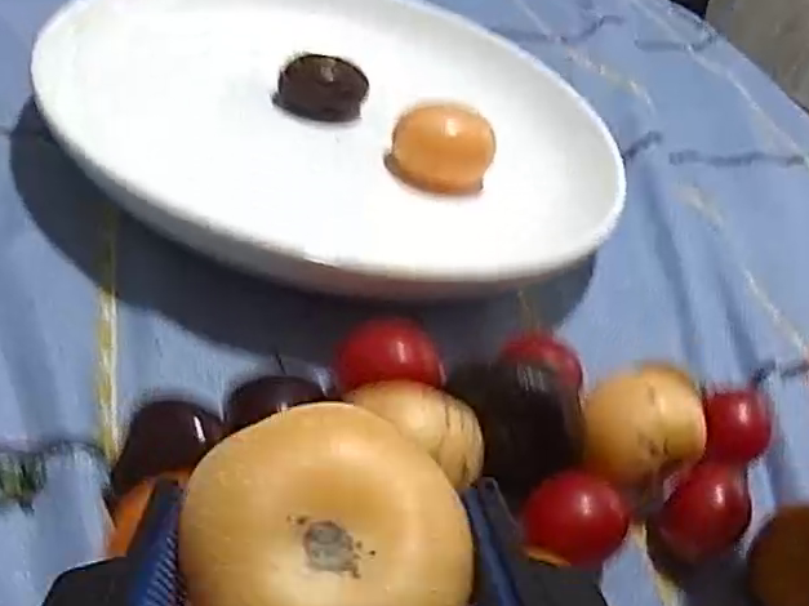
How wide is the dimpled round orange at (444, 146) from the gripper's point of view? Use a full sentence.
A gripper closing on the dimpled round orange at (444, 146) needs an opening of about 43 mm.

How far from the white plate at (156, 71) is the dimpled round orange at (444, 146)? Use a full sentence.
The distance of the dimpled round orange at (444, 146) from the white plate at (156, 71) is about 137 mm.

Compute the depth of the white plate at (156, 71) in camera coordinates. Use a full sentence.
From the viewpoint of this photo, the white plate at (156, 71) is 349 mm away.

